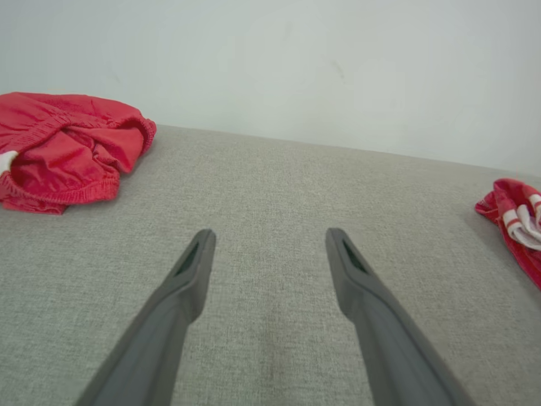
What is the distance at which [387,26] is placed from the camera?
1.630 ft

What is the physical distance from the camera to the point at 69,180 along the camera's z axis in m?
0.22

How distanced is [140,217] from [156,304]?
0.567 feet

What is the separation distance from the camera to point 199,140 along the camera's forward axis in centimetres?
36.6

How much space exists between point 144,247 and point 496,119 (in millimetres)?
722

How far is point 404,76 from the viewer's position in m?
0.54

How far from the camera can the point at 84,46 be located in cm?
50.7

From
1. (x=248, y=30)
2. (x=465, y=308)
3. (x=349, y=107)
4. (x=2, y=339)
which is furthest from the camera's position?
(x=349, y=107)

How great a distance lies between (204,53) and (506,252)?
1.770 feet

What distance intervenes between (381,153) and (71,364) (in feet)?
1.38

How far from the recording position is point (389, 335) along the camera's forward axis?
0.209 feet

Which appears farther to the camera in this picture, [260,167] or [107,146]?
[260,167]

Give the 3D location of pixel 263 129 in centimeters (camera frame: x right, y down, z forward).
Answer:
(-1.4, -15.6, 59.7)

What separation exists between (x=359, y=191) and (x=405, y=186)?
6.5 cm

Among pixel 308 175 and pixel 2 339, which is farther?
pixel 308 175

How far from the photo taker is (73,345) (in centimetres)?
14.1

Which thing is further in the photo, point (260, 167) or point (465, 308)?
point (260, 167)

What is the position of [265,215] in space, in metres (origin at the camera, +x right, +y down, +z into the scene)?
(-0.004, 0.011, 0.242)

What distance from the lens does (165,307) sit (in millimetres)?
69

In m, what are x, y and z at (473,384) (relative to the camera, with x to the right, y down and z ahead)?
(0.118, 0.105, 0.150)

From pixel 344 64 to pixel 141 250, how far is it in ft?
1.65

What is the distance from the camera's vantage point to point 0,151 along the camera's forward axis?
0.690 feet

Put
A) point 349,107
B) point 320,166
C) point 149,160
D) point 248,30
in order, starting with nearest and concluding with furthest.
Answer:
point 149,160
point 320,166
point 248,30
point 349,107
